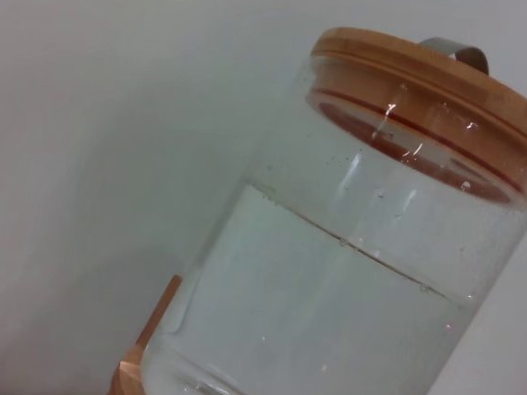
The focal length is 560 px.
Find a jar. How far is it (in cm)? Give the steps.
Position in the image: (373, 221)
Edges: (237, 188), (472, 317)
Size in the image = sqrt((472 - 237)^2 + (317 - 188)^2) = 268 px
True size ≈ 13.5 cm
Distance = focal length * true size / size in the image = 560 * 13.5 / 268 = 28.2 cm
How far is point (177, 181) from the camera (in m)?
0.413
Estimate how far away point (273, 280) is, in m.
0.275
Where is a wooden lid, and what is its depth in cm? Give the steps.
Position in the image: (382, 84)
Edges: (402, 161), (450, 58)
Size in the image = sqrt((450 - 402)^2 + (161 - 58)^2) = 114 px
True size ≈ 4.8 cm
Distance = focal length * true size / size in the image = 560 * 4.8 / 114 = 23.6 cm
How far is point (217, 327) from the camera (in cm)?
29.3
